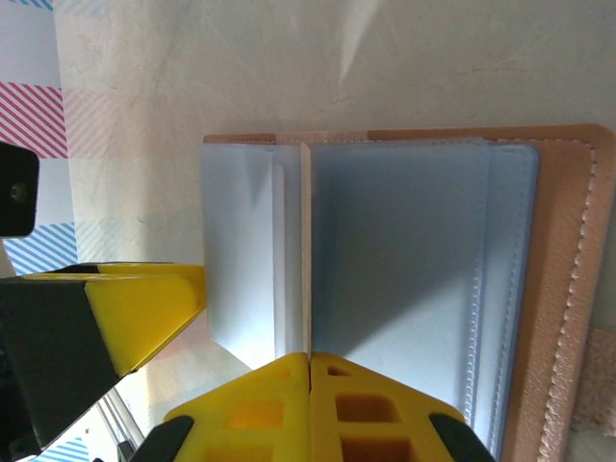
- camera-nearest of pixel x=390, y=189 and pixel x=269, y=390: Pixel x=269, y=390.
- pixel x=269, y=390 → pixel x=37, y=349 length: 9.7 cm.
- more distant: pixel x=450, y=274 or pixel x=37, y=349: Pixel x=37, y=349.
